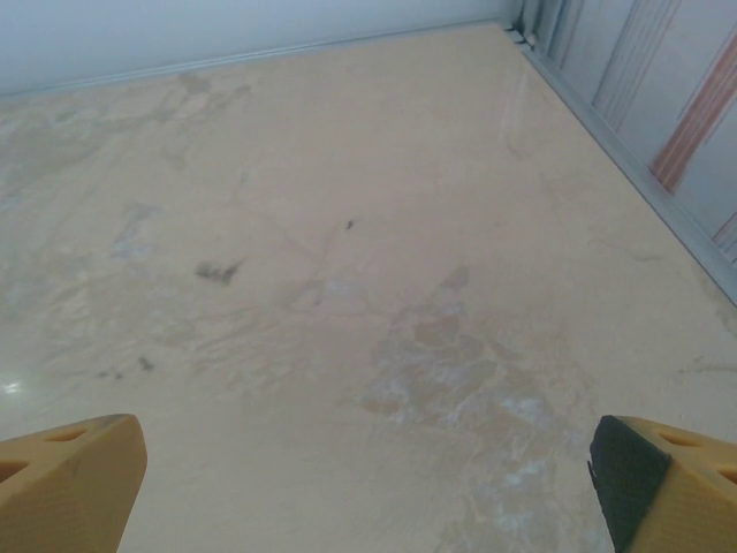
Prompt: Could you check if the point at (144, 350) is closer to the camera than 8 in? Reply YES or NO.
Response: NO

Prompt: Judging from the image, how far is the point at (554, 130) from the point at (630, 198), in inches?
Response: 3.6 in

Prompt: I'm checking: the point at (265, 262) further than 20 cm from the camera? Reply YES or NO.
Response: YES

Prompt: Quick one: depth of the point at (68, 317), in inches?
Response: 11.6 in

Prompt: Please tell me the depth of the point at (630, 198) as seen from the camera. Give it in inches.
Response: 13.3 in

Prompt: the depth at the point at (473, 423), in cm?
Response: 24.6 cm

